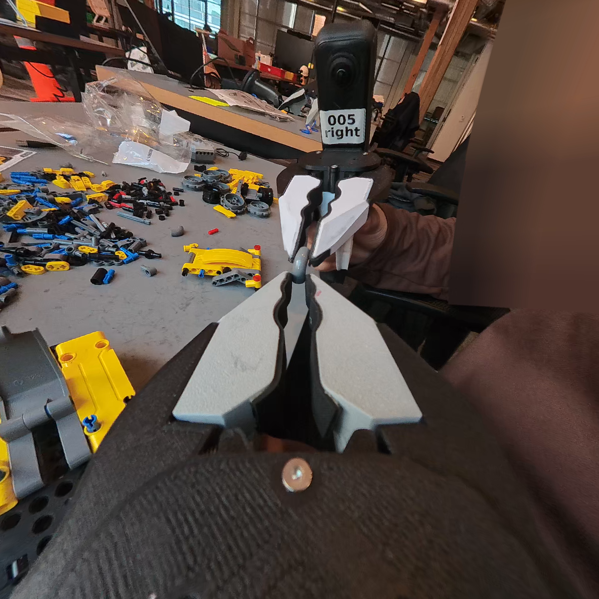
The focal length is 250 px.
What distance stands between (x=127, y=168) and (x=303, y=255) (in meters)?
0.456

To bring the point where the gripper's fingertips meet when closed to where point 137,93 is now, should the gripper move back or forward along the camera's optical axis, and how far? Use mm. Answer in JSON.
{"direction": "forward", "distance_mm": 313}

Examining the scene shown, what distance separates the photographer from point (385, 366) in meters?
0.078

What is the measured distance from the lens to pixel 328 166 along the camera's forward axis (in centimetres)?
21.1

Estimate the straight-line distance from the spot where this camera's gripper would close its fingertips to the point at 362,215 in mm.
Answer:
61

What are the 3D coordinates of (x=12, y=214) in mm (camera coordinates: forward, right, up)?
(253, -289, 86)

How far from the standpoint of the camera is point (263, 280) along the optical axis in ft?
0.956

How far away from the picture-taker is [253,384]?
72 mm

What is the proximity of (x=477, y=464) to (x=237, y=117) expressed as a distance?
0.786 m

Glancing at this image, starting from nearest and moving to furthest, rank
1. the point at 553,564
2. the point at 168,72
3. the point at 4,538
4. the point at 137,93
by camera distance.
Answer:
the point at 553,564
the point at 4,538
the point at 137,93
the point at 168,72

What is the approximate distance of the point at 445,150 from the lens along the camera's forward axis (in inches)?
194.04

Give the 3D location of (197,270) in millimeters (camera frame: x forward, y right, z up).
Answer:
(259, -105, 29)

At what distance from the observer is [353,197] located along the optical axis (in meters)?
0.175

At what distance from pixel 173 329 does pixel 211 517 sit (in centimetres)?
19.3

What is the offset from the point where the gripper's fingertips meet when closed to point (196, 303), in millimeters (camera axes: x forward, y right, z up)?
(89, -98, -19)

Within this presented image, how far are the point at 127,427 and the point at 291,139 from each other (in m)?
0.720

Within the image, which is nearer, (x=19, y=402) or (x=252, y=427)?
(x=252, y=427)

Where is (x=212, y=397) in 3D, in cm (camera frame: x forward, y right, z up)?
(6.9, -2.4, -2.7)

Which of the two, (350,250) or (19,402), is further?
(350,250)

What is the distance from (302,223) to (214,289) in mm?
141

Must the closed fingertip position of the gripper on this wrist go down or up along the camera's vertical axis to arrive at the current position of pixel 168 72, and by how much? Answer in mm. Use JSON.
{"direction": "up", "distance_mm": 674}

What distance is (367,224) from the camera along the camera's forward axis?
232 millimetres

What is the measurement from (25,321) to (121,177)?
310 millimetres

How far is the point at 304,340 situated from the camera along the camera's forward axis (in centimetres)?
24.9

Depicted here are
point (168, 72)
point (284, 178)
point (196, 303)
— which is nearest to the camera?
point (284, 178)

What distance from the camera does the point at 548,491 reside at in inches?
5.07
